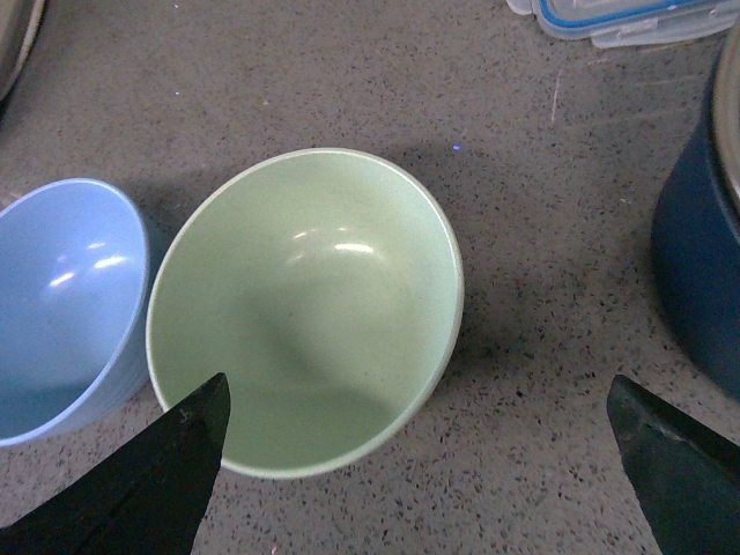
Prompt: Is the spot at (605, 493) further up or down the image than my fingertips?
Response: down

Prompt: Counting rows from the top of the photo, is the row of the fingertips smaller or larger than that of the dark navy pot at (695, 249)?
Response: larger

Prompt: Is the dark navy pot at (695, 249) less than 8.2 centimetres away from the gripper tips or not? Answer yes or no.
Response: no

